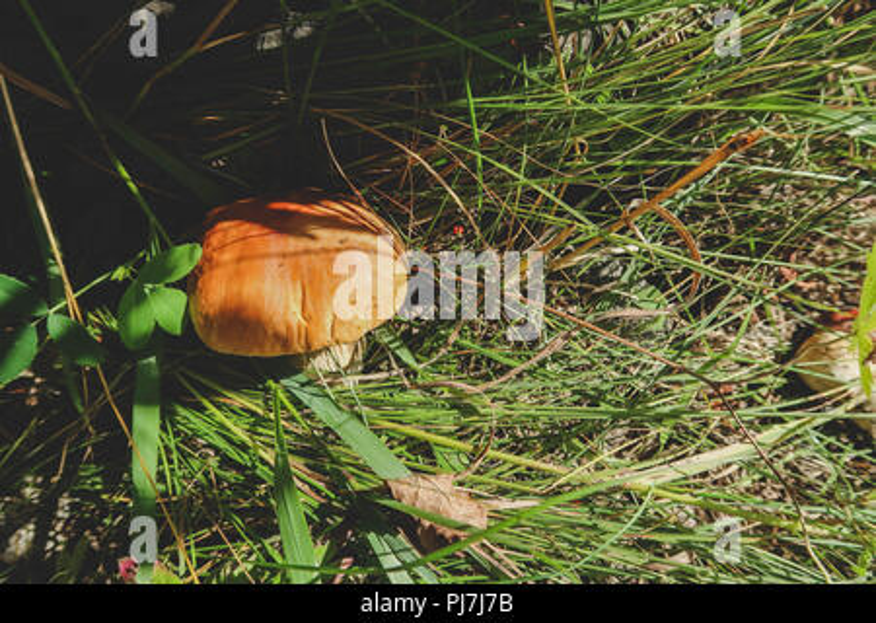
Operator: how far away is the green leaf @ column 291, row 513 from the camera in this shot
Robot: 0.218 metres
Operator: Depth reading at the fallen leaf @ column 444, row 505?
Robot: 0.226 metres
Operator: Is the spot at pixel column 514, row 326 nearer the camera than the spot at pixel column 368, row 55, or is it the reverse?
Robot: the spot at pixel column 368, row 55
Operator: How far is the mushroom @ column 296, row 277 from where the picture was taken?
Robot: 0.206 metres
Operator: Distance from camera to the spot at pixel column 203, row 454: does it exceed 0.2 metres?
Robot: yes
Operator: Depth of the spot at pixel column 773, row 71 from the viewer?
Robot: 0.245 metres
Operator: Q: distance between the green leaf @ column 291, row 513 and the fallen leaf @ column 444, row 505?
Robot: 0.057 metres
